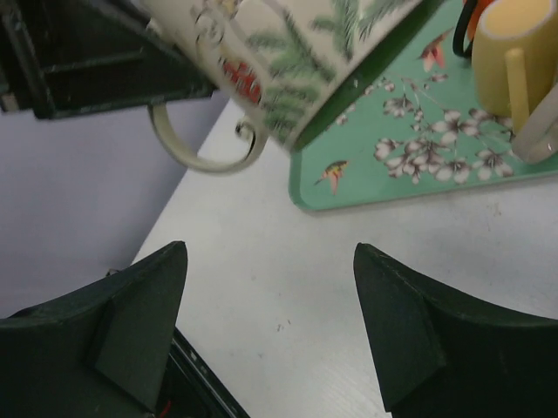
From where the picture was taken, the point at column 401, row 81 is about 47.0 cm away.
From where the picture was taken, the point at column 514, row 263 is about 32.5 cm away.
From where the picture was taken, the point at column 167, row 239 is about 64.1 cm away.
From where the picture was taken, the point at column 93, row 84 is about 18.0 cm away.
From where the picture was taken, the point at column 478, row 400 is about 6.4 cm away.
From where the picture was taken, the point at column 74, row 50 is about 17.4 cm away.
